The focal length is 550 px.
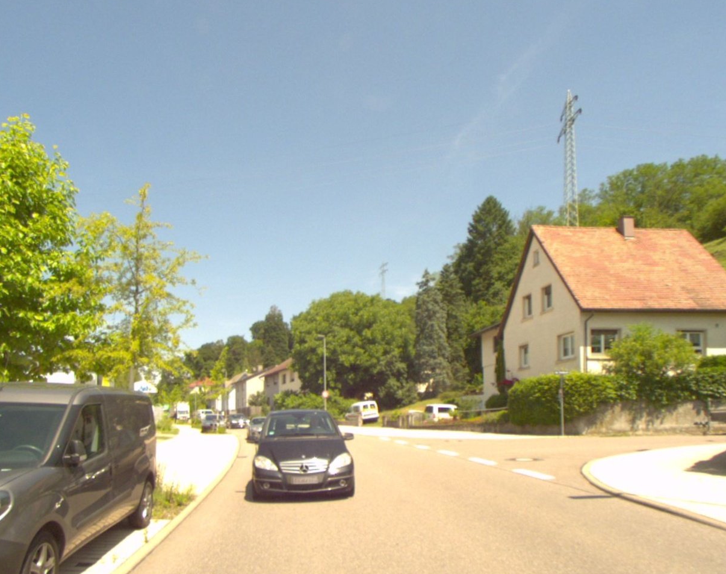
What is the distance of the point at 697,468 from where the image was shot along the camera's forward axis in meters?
12.4

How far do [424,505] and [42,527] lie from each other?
6.66 metres

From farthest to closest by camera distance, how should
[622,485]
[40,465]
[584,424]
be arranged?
[584,424]
[622,485]
[40,465]

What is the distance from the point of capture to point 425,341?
54.3 m

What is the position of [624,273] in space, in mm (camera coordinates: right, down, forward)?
(12909, -398, 30233)

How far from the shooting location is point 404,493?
1012cm

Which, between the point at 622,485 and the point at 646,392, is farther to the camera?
the point at 646,392

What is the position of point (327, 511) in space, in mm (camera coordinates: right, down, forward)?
(-576, 3636, 8460)

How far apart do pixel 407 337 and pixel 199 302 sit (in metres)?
49.9

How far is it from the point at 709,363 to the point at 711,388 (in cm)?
368

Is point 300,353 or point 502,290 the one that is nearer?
point 300,353

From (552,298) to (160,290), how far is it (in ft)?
87.4

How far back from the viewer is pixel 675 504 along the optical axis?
8411 millimetres

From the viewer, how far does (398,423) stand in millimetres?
35732

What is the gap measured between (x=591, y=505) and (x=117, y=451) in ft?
24.1

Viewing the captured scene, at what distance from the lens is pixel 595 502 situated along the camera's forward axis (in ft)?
29.6

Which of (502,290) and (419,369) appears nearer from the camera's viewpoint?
(419,369)

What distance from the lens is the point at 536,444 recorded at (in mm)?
21272

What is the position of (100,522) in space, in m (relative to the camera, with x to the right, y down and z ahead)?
(-2.57, 2.24, 4.75)

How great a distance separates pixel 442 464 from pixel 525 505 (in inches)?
259

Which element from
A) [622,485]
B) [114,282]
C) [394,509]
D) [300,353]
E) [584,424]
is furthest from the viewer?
[300,353]

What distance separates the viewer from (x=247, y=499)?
9687 millimetres

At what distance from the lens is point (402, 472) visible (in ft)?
44.0
